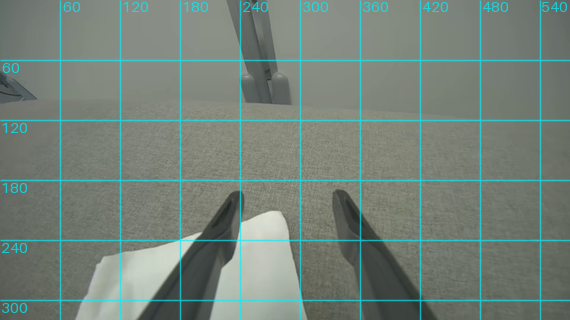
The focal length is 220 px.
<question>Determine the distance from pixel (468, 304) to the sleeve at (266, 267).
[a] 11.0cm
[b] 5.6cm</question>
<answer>a</answer>
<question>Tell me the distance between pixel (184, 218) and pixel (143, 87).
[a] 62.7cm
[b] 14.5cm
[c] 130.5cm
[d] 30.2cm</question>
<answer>a</answer>
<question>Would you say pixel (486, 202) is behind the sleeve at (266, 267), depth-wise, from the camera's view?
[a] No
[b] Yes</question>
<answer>b</answer>
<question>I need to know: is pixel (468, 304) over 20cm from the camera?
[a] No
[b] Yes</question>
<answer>a</answer>
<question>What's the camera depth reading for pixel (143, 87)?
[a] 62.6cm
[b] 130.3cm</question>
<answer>a</answer>
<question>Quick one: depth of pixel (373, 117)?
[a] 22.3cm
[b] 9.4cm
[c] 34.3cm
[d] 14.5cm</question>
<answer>a</answer>
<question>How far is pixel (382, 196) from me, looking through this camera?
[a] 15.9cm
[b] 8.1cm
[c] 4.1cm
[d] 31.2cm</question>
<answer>a</answer>
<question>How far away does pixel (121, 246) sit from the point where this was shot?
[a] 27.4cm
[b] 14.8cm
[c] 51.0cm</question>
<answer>b</answer>
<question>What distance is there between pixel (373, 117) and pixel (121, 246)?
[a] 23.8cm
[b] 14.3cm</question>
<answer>a</answer>
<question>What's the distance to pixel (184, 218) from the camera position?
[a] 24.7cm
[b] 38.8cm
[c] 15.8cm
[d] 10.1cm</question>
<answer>c</answer>
